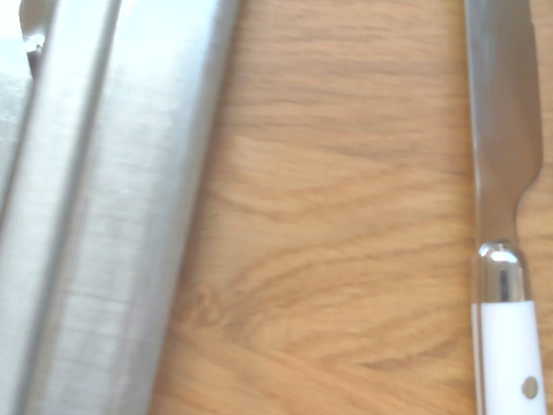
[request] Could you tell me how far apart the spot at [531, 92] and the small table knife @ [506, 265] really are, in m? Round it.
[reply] approx 0.04 m
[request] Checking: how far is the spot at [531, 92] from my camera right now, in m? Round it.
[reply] 0.17 m.
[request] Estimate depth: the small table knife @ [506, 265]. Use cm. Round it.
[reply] Around 17 cm.
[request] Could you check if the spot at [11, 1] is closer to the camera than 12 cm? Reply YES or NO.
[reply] NO
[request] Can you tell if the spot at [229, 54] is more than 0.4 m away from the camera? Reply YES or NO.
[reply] NO
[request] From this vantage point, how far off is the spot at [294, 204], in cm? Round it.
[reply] I'd say 18 cm.
